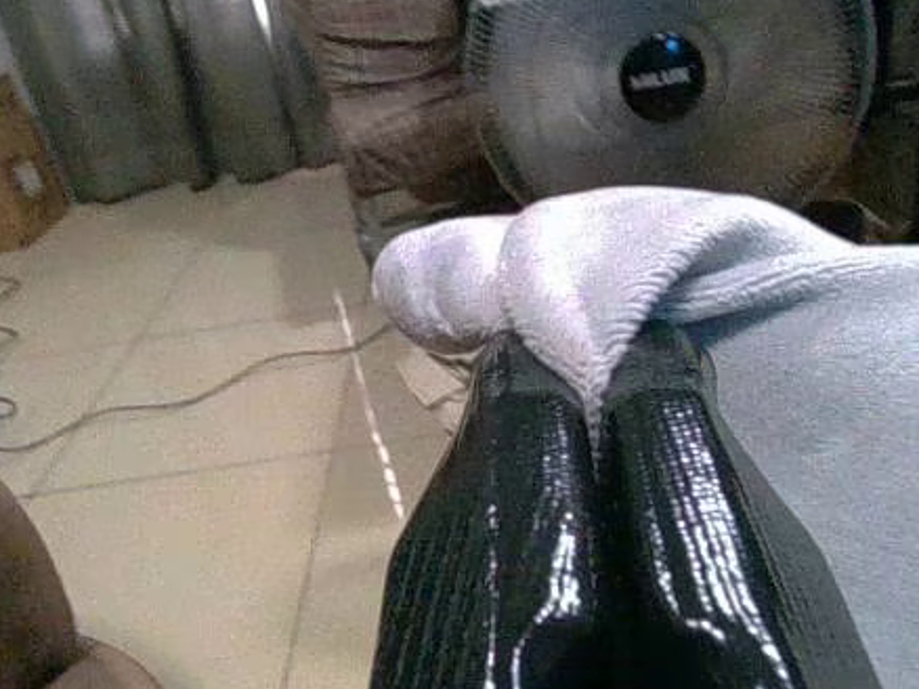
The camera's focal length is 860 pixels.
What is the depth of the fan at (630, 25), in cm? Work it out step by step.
Actual size ≈ 43.4 cm
Endpoints: (471, 23), (874, 29)
Size in the image = √((874 - 471)² + (29 - 23)²) = 403 px
Distance from the camera = focal length × actual size / size in the image = 860 × 43.4 / 403 = 92.6 cm
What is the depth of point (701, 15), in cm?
92.0
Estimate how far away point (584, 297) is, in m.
0.089
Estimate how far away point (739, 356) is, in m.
0.100
